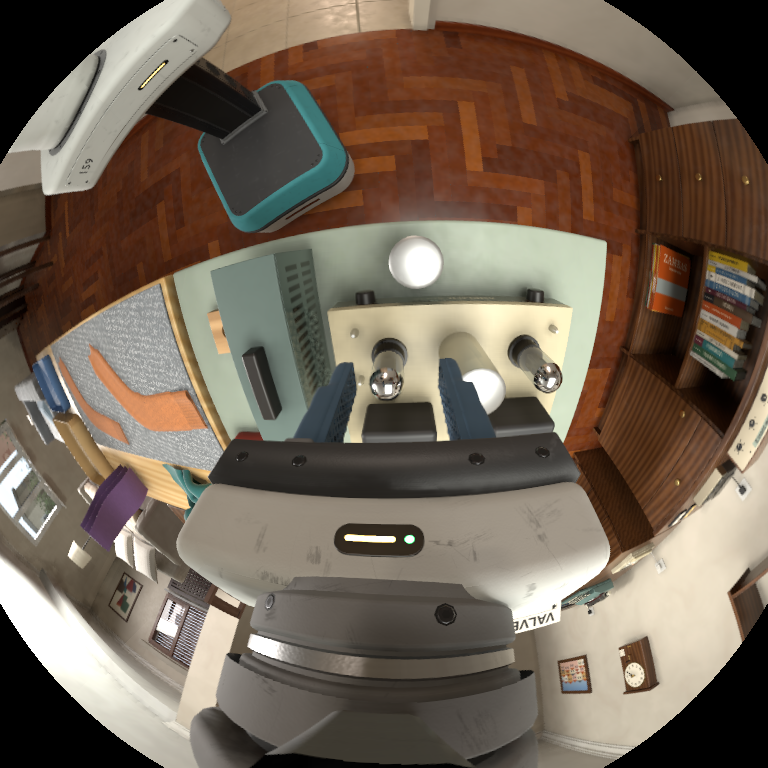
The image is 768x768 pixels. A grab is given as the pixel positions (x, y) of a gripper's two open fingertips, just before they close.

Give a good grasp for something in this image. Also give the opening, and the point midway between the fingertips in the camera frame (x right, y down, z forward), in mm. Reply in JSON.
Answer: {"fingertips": [[387, 283], [443, 237]], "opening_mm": 66, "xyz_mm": [28, -110, 219]}

